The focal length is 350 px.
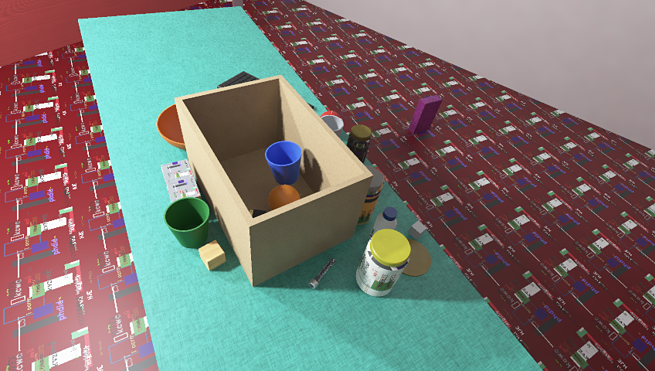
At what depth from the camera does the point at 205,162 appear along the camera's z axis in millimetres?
697

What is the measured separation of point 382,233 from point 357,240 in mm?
160

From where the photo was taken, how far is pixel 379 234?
2.239 ft

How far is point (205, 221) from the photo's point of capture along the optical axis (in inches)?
28.21

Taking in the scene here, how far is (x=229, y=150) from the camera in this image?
0.93 m

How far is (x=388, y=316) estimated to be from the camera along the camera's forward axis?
0.72 meters

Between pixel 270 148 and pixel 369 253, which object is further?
pixel 270 148

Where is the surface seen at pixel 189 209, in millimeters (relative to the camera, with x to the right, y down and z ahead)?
(-305, 54, 770)

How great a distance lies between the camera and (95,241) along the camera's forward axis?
1705 mm

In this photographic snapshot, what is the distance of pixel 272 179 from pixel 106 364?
43.78 inches

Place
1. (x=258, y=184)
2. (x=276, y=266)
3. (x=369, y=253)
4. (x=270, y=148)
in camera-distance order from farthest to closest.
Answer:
(x=258, y=184)
(x=270, y=148)
(x=276, y=266)
(x=369, y=253)

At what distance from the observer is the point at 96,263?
5.363 ft

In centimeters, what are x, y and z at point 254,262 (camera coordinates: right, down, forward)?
(-13.7, 14.5, 65.6)

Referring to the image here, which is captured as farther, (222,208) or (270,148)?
(270,148)

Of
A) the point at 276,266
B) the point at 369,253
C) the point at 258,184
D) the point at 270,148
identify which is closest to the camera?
the point at 369,253

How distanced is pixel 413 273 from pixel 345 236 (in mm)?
175

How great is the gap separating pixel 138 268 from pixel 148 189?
0.21m

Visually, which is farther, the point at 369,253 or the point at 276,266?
the point at 276,266

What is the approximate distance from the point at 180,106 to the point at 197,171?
16.3cm

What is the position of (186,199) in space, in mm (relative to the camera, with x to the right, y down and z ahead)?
(-303, 29, 749)

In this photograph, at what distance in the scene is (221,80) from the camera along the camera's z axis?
119.6 cm

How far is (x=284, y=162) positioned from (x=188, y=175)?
0.746 ft

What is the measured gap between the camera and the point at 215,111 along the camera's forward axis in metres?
0.82
